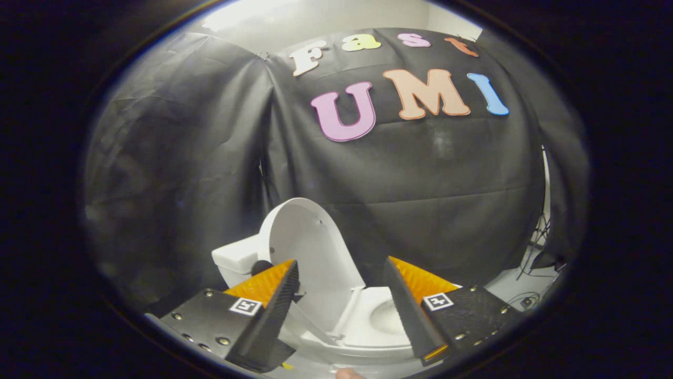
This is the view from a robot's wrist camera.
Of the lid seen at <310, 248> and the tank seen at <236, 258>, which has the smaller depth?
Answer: tank
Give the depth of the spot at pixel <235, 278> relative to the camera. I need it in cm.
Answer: 25
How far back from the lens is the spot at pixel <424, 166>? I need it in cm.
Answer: 65
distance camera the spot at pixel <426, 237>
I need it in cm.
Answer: 67
